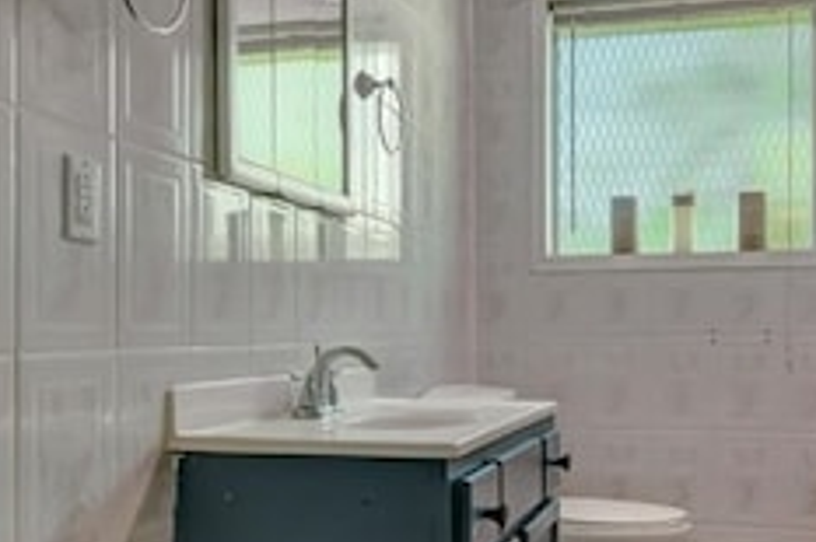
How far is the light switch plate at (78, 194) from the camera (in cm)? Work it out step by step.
Endpoints: (80, 155), (80, 244)
True size ≈ 12.0 cm
Size in pixels = 244 − 155 = 89 px
Focal length ≈ 970 px
Depth = focal length × true size / size in pixels = 970 × 12.0 / 89 = 130.8 cm
